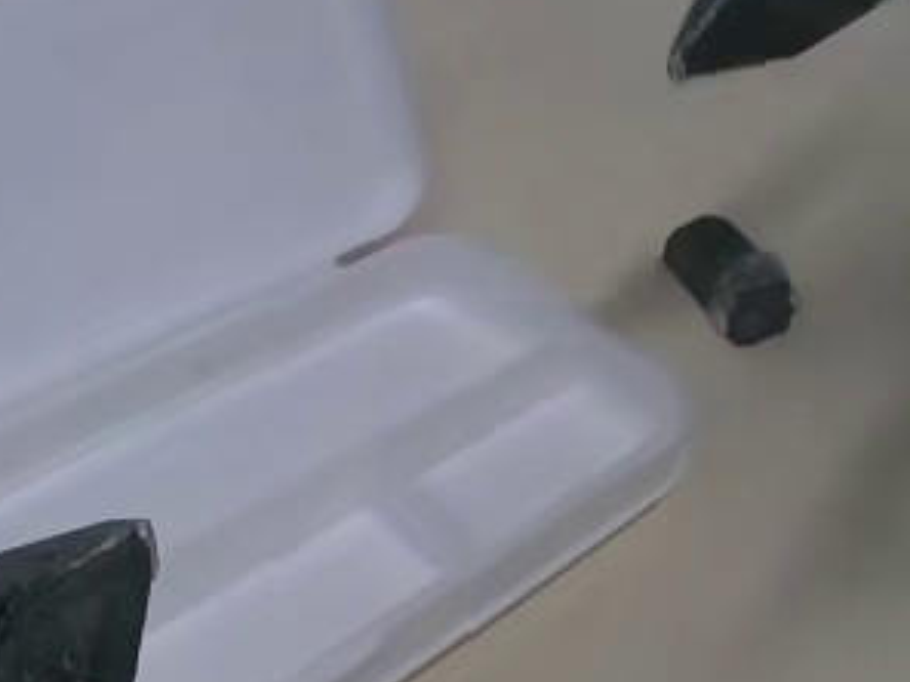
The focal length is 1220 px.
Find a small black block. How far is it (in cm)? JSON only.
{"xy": [733, 284], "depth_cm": 28.8}
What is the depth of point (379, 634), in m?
0.20
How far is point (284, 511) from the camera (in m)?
0.24
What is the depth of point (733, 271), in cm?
29.0
